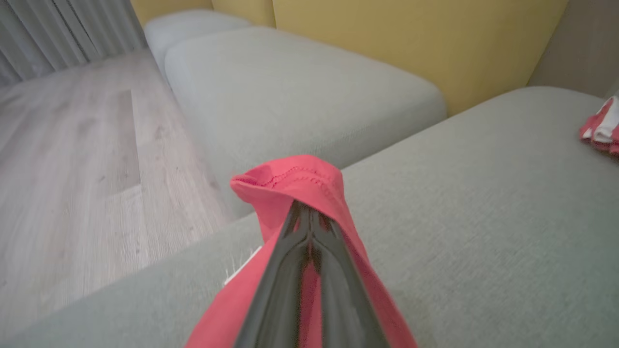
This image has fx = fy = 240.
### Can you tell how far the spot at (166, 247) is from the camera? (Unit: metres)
About 0.70 metres from the camera.

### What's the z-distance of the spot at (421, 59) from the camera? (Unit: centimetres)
That's 64 centimetres.

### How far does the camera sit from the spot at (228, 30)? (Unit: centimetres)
The spot at (228, 30) sits about 112 centimetres away.

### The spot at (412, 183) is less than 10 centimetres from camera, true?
No

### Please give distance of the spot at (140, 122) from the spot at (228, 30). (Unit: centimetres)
Best guess: 69 centimetres.

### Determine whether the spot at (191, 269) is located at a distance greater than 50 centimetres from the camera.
No

